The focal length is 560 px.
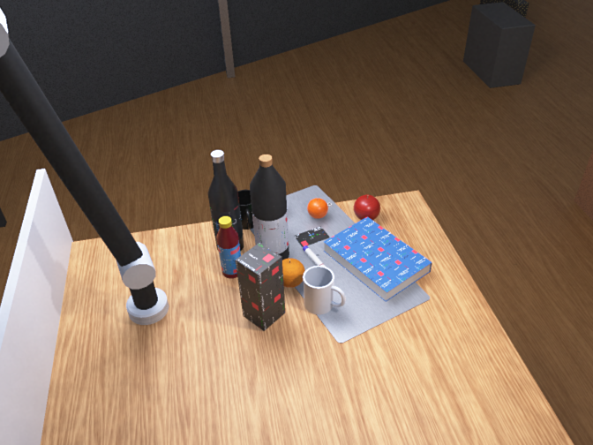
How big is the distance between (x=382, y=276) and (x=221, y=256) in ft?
1.323

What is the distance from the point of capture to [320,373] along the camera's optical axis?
1.226 metres

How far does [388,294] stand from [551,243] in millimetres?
1442

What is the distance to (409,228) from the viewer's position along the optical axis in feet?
5.191

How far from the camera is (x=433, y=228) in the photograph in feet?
5.181

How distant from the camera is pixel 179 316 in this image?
1.361 meters

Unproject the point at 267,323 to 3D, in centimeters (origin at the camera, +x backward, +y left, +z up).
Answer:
(-131.6, 6.7, -23.6)

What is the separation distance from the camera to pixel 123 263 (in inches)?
48.40

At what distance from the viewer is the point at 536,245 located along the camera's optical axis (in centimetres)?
247.7

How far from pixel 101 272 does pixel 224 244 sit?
1.199ft

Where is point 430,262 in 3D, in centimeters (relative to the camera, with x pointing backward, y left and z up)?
(-142.4, -33.9, -10.2)

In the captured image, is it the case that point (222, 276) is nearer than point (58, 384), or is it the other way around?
point (58, 384)

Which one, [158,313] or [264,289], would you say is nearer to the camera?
[264,289]

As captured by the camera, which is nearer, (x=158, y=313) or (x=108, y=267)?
(x=158, y=313)

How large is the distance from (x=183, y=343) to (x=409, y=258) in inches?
23.51

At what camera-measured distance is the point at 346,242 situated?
1.491 metres

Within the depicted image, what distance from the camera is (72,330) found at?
1338 mm
